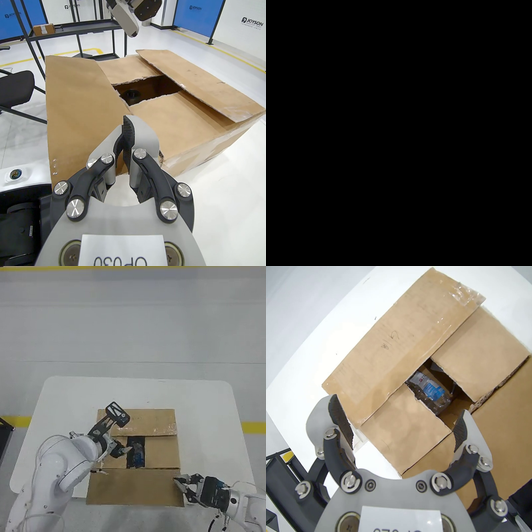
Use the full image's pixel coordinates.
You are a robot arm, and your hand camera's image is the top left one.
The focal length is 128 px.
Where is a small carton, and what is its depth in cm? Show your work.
Location: (42, 28)
Opposite edges: (33, 31), (54, 28)
Apparent size = sqrt((54 - 33)**2 + (31 - 28)**2) = 21 px
Physical size ~ 15.3 cm
Distance from the camera = focal length * physical size / apparent size = 128 * 15.3 / 21 = 93.3 cm
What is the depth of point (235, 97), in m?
0.227
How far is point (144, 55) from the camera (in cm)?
33.6
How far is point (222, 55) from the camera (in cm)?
229.5
